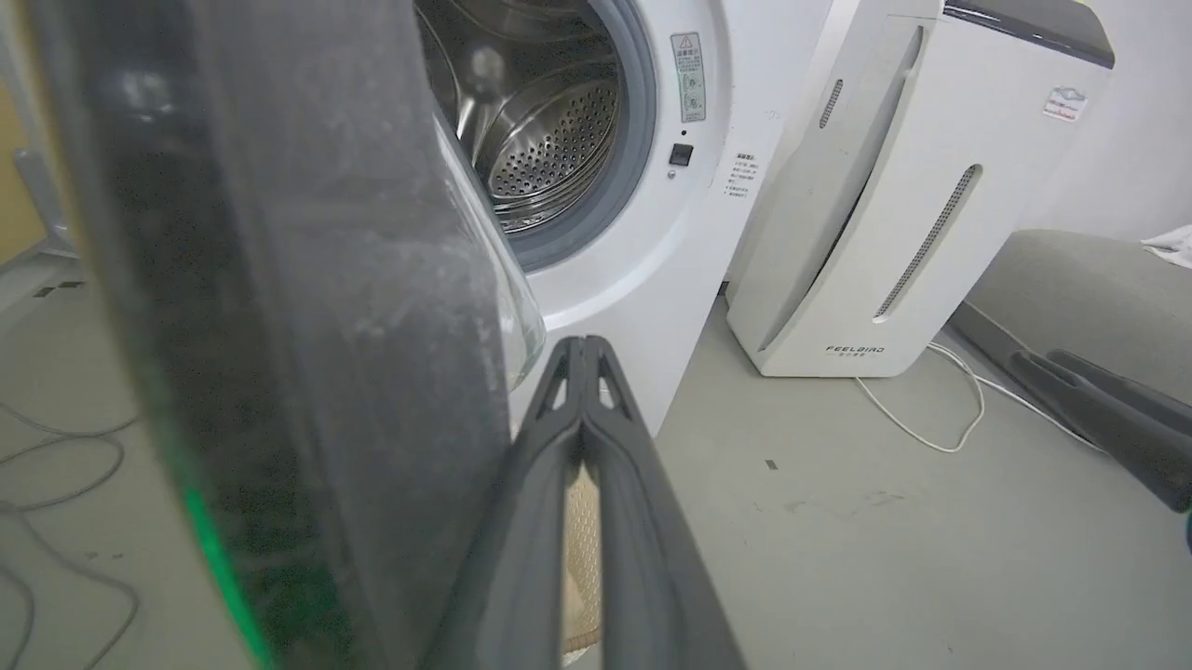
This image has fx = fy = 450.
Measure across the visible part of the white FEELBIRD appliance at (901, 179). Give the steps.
Physical span ≈ 40.6 cm
Edges: (806, 133), (1010, 232)
Span in the image = √((1010 − 806)² + (232 − 133)²) = 227 px
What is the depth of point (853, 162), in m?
0.72
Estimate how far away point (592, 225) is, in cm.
51.6
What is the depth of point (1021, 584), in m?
0.67
